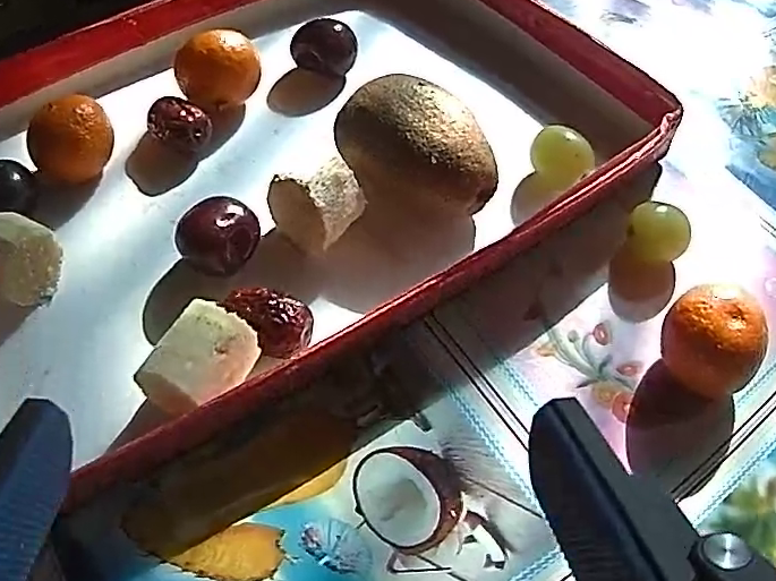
Counting sideways only, which of the green grape near (659, 233) or the brown kiwi sits farther from the right side of the frame?
the brown kiwi
In the picture, if the small orange near (716, 331) slid a little to the right, would the sideways gap between the small orange near (716, 331) and the brown kiwi widen?
yes
Turn the image a quarter turn anticlockwise: which of the small orange near (716, 331) or the brown kiwi is then nearer the right-hand edge?
the small orange
